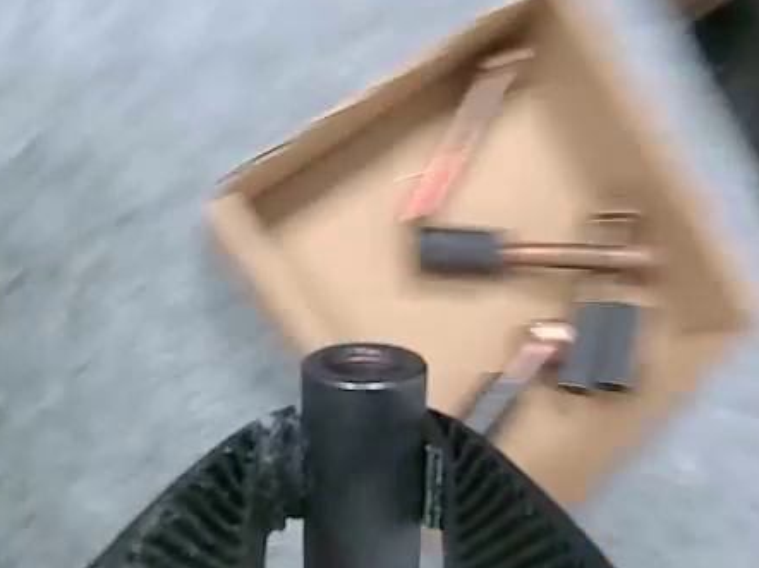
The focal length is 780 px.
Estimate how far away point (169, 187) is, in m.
0.269
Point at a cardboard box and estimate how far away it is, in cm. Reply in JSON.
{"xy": [258, 251], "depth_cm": 25.0}
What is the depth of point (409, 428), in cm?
12.3
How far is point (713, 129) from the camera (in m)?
0.357
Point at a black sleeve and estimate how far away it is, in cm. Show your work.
Pixel: (364, 471)
Endpoints: (303, 471), (425, 471)
Size in the image = 425 − 303 = 122 px
Real size ≈ 2.0 cm
Depth = focal length × real size ÷ size in the image = 780 × 2.0 ÷ 122 = 12.8 cm
